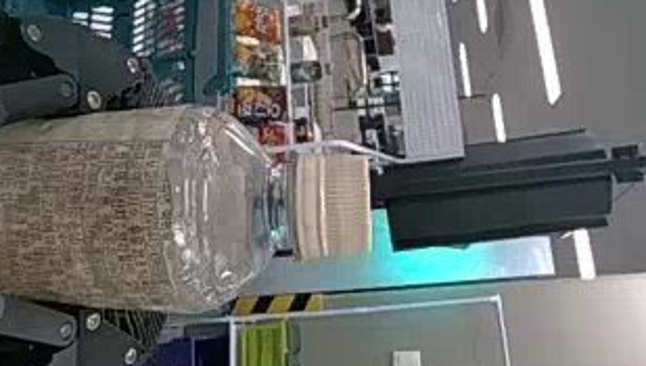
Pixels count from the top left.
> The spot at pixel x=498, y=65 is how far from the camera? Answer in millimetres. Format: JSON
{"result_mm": 6088}
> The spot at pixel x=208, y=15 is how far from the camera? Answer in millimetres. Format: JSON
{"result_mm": 571}
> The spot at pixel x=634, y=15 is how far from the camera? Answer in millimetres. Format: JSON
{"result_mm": 2821}
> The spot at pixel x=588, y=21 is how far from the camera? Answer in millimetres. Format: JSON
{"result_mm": 3444}
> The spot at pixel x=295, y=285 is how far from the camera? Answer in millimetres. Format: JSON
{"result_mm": 2253}
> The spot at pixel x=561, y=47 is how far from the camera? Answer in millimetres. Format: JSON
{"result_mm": 3952}
